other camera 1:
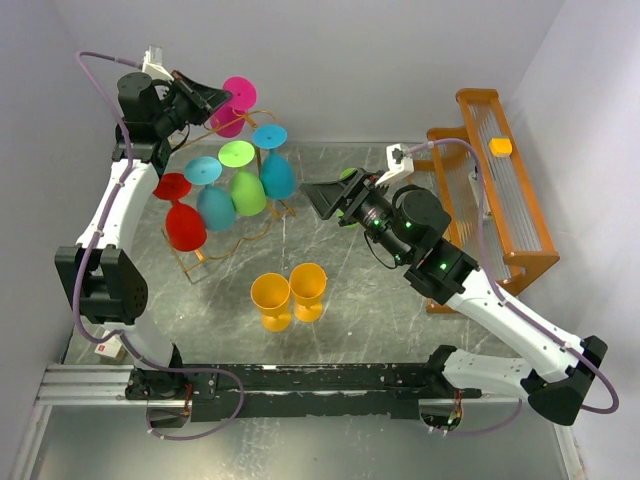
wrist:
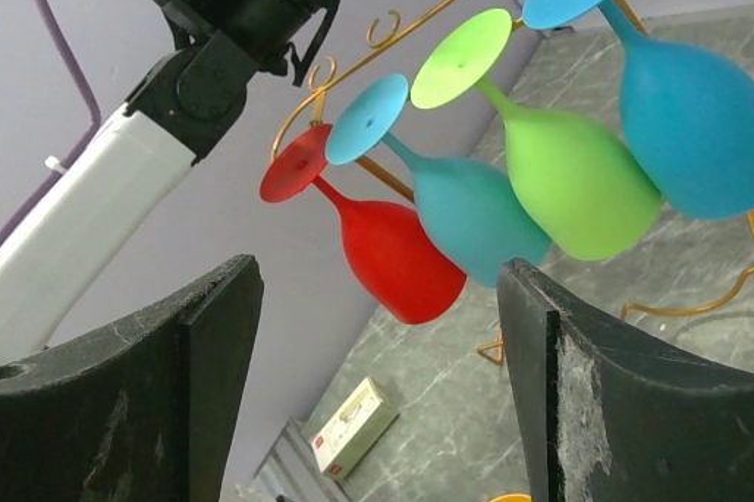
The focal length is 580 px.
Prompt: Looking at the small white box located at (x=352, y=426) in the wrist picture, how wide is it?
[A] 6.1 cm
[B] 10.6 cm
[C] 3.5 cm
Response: [A] 6.1 cm

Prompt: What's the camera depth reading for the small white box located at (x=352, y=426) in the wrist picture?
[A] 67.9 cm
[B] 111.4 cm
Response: [A] 67.9 cm

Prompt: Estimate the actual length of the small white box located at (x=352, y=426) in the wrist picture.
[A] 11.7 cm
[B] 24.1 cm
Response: [A] 11.7 cm

